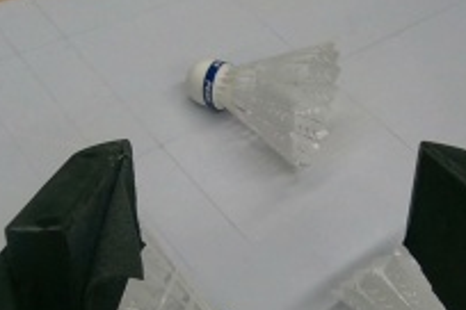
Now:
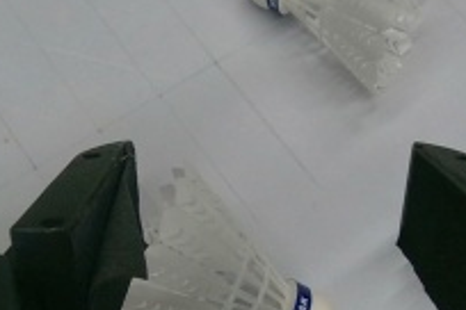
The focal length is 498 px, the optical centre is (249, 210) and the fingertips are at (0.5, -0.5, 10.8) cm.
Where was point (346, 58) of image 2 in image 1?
[272, 140]
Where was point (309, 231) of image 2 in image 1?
[240, 279]
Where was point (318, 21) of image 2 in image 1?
[248, 112]
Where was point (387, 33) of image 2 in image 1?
[306, 122]
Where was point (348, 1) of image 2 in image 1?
[269, 90]
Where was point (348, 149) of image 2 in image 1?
[275, 212]
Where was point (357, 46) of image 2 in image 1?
[278, 125]
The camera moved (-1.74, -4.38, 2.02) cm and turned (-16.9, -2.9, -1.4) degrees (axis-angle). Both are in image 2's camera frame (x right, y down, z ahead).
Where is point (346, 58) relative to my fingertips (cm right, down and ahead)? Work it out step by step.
Same point in image 1: (272, 140)
Lens distortion: small
With the camera's turn undone = (272, 140) rotated by (16.9, 2.9, 1.4) degrees = (305, -21)
Parallax in y = -21 - 58 = -79 px
Pixels from centre = -21 - 210 = -231 px
Depth = (focal length × move down - pixels from centre × move ahead) / parallax = (498 × (-4.38) - (-231) × 2.02) / (-79) = (-2181.24 - (-466.62)) / (-79) = -1714.62 / (-79) = 21.7 cm
Right of the camera = (x - centre x) × depth / focal length = (346 - 249) × 21.7 / 498 = 4.2 cm
Down from the camera = (y - centre y) × depth / focal length = (58 - 210) × 21.7 / 498 = -6.6 cm
From the fingertips = (right, down, depth) - fingertips = (4.2, -6.6, 21.7) - (0.5, -0.5, 10.8) = (3.7, -6.1, 10.9) cm
Between the fingers? no
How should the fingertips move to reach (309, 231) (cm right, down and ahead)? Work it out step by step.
Same point in image 1: (240, 279)
Lens distortion: small
With the camera's turn undone = (240, 279) rotated by (16.9, 2.9, 1.4) degrees = (266, 131)
Parallax in y = 131 - 231 = -100 px
Pixels from centre = 131 - 210 = -79 px
Depth = (focal length × move down - pixels from centre × move ahead) / parallax = (498 × (-4.38) - (-79) × 2.02) / (-100) = (-2181.24 - (-159.58)) / (-100) = -2021.66 / (-100) = 20.2 cm
Right of the camera = (x - centre x) × depth / focal length = (309 - 249) × 20.2 / 498 = 2.4 cm
Down from the camera = (y - centre y) × depth / focal length = (231 - 210) × 20.2 / 498 = 0.9 cm
From the fingertips = (right, down, depth) - fingertips = (2.4, 0.9, 20.2) - (0.5, -0.5, 10.8) = (1.9, 1.4, 9.4) cm
Between the fingers? no
